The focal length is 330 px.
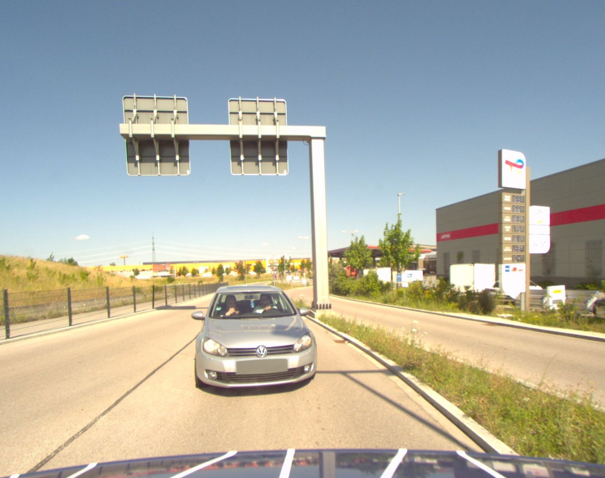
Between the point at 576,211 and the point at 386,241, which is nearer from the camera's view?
the point at 386,241

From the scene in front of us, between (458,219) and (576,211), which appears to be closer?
(576,211)

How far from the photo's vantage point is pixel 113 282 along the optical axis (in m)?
36.9

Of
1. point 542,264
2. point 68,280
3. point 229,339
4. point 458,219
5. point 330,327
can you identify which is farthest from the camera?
point 458,219

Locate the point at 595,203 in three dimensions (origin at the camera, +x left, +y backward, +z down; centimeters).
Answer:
(-2046, -2451, -230)

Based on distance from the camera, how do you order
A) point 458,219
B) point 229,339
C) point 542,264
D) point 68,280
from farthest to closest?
point 458,219 > point 68,280 > point 542,264 > point 229,339

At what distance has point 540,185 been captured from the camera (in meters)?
28.7

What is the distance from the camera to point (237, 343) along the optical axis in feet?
14.0

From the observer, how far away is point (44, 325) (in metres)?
13.3

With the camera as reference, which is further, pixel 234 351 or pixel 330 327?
pixel 330 327

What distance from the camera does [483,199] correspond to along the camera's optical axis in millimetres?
34953

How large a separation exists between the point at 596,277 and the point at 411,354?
26052mm

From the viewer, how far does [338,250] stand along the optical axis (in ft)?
220

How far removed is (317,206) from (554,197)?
24050 mm

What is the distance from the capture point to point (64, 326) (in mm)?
12480

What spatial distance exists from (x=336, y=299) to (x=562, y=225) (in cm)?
1845

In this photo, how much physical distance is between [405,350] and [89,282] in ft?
118

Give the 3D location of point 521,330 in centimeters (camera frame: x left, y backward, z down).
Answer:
(-630, -949, 269)

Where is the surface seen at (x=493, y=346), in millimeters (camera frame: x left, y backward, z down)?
(-4553, -7809, 2593)

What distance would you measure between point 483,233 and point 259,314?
34.3m

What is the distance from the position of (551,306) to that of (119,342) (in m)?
14.9

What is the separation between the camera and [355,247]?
2934 cm

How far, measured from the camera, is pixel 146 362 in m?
6.54
